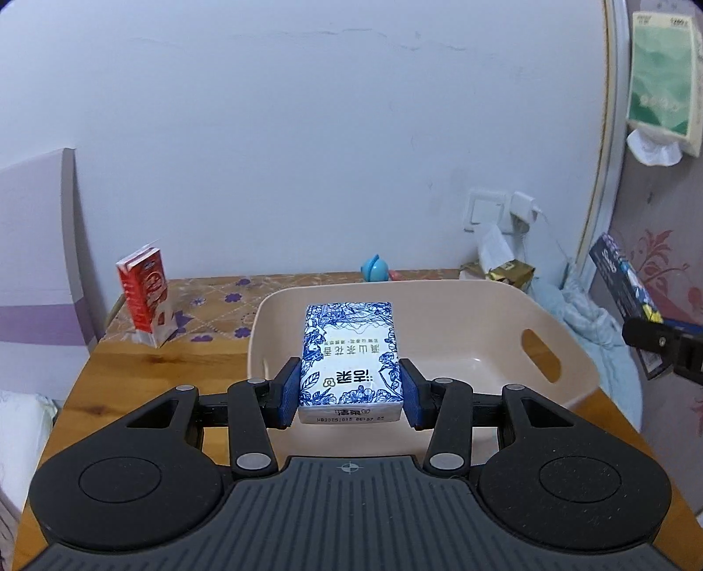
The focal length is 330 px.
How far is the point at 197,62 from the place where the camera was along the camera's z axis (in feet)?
1.32

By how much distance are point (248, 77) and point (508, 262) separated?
1.829 feet

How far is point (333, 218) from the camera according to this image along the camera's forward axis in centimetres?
58.5

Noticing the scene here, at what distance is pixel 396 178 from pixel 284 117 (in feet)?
0.74

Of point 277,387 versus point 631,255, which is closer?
point 277,387

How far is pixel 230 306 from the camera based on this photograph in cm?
50.4

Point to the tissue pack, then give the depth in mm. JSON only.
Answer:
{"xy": [350, 351], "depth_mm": 143}

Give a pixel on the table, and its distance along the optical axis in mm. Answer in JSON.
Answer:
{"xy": [145, 374], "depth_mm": 351}

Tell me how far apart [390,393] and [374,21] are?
0.57m

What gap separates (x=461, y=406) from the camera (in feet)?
0.28

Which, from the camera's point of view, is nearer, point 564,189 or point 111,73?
point 111,73

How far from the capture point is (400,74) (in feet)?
1.55

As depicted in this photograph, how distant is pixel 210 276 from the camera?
59.4cm

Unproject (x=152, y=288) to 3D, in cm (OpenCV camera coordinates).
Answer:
(-26.0, 0.2, 37.6)

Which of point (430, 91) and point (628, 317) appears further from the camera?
point (430, 91)

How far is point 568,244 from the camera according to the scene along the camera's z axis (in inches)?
28.11

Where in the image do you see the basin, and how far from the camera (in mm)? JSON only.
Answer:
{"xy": [505, 307], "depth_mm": 367}

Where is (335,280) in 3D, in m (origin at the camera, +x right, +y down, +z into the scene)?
(-0.027, -0.012, 0.603)

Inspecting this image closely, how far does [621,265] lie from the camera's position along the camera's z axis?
16.8 centimetres

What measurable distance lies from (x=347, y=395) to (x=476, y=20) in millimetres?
667
